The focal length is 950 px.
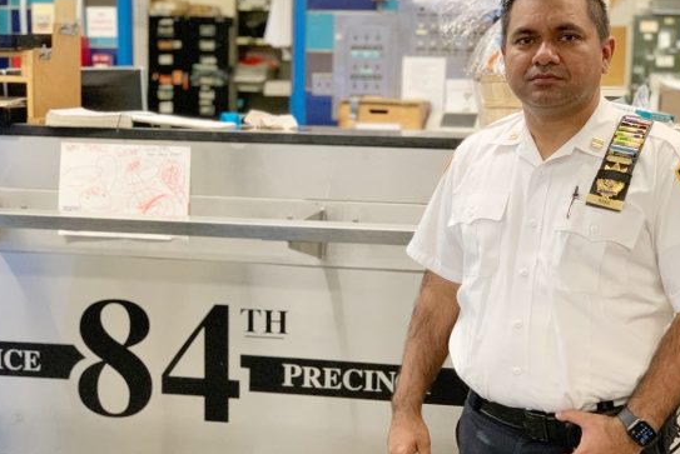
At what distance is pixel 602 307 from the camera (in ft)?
4.93

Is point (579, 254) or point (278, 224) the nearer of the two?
point (579, 254)

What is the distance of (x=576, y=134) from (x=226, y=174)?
4.43ft

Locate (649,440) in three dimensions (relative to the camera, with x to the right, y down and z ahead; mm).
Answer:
(481, 333, 1466)

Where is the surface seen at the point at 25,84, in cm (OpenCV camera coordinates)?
(-98, -44, 296)

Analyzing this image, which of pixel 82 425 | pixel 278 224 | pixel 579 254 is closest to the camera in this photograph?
pixel 579 254

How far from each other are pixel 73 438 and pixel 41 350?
0.94 ft

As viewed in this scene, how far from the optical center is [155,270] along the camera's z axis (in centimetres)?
278

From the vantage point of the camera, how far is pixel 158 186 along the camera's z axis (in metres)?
2.72

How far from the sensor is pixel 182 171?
271 cm

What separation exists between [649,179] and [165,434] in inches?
71.7

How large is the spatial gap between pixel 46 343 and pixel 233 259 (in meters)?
0.65

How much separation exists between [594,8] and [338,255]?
1295 mm

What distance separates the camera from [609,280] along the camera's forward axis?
4.97ft

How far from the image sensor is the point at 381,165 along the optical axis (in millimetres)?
2659

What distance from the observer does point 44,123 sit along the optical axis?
283cm

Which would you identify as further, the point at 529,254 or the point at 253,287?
the point at 253,287

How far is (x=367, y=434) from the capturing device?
8.98 feet

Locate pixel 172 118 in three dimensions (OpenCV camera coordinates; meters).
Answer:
(-0.50, -0.33, 2.84)

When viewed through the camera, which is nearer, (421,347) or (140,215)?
(421,347)

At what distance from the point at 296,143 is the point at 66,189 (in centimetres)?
68

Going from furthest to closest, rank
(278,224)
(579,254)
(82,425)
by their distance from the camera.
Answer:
(82,425) > (278,224) > (579,254)

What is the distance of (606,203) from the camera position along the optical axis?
4.96 feet
